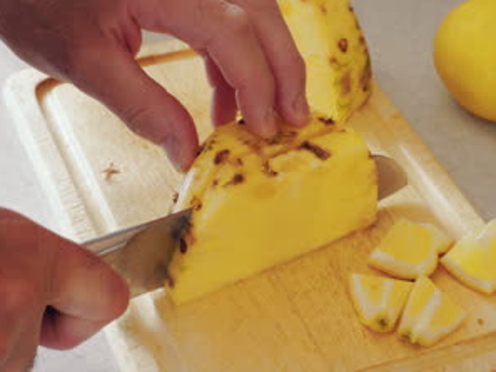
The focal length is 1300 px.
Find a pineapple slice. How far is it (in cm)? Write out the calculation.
Position in the image: (269, 202)
Edges: (169, 266), (366, 147)
Size in the image = √((366 - 169)² + (266 - 147)²) = 230 px
True size ≈ 12.3 cm
Distance from the camera = focal length · true size / size in the image = 1300 · 12.3 / 230 = 69.5 cm
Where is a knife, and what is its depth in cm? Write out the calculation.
Position in the image: (166, 232)
Edges: (99, 256), (403, 172)
Size in the image = √((403 - 99)² + (256 - 172)²) = 315 px
True size ≈ 16.4 cm
Distance from the camera = focal length · true size / size in the image = 1300 · 16.4 / 315 = 67.7 cm
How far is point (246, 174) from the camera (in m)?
0.686
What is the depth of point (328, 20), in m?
0.785
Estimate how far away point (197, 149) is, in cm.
70.3
